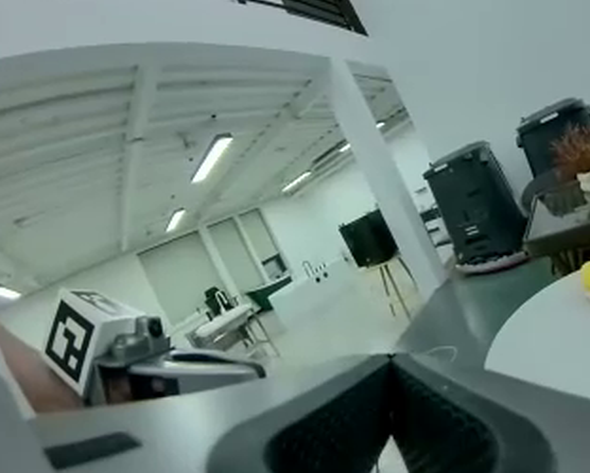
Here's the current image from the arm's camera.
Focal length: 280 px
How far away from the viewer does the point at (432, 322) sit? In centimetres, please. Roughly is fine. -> The camera is 194 cm from the point at (432, 322).
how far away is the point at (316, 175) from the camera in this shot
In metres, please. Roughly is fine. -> It's about 5.47 m away.
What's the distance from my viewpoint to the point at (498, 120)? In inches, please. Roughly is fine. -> Roughly 80 in from the viewpoint.
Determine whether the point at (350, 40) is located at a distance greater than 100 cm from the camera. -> yes
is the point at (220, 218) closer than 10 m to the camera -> yes
